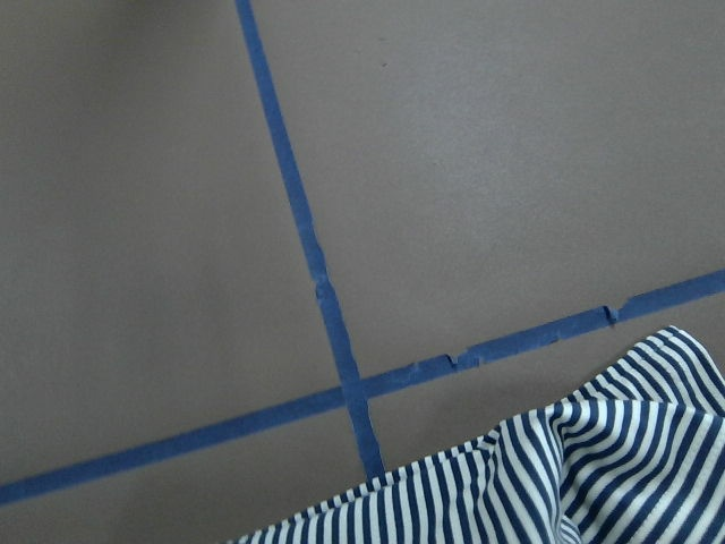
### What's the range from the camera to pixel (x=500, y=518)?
0.203 metres.

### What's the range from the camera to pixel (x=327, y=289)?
0.269 metres.

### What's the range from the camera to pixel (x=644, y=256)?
0.257 metres.

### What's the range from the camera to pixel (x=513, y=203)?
0.276 metres.

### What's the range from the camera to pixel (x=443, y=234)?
0.274 metres.

